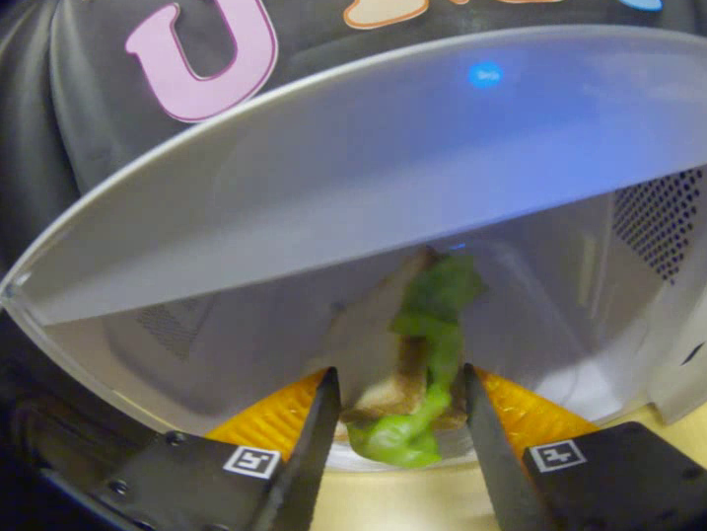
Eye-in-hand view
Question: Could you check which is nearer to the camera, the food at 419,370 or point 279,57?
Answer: The nearer one is the food at 419,370.

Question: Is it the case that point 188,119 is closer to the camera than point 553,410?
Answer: nope

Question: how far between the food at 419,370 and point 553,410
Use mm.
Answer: It comes to 58mm.

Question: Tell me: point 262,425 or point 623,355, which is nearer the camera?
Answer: Point 262,425 is closest.

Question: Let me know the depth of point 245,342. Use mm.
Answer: It's roughly 274mm from the lens.

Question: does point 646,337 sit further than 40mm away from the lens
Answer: yep

